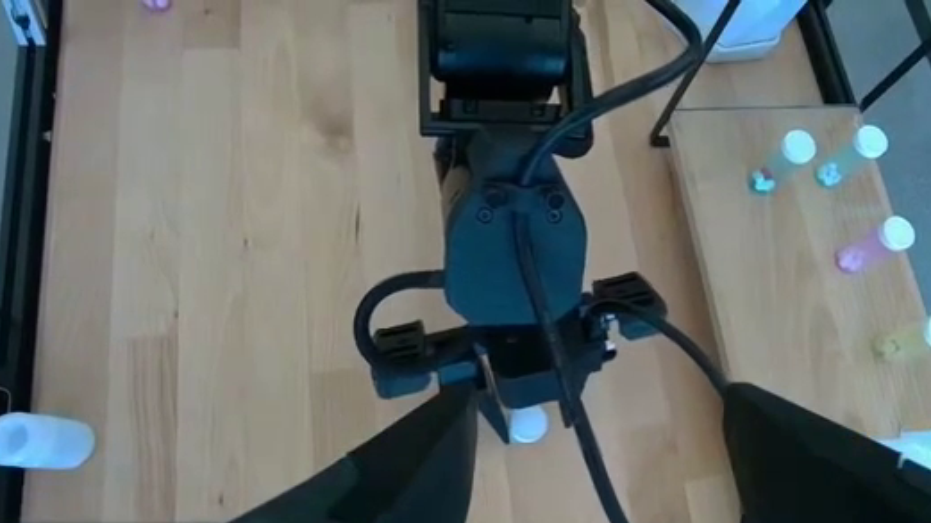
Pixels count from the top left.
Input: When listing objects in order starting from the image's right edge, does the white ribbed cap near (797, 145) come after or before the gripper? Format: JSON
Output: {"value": "before"}
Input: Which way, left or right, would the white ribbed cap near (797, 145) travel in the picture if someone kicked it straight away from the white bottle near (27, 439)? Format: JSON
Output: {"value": "right"}
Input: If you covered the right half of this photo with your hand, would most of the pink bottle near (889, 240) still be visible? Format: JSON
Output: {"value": "no"}
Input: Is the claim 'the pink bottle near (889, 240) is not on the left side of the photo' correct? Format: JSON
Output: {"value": "yes"}
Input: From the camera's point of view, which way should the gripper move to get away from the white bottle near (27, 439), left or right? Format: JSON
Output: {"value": "right"}
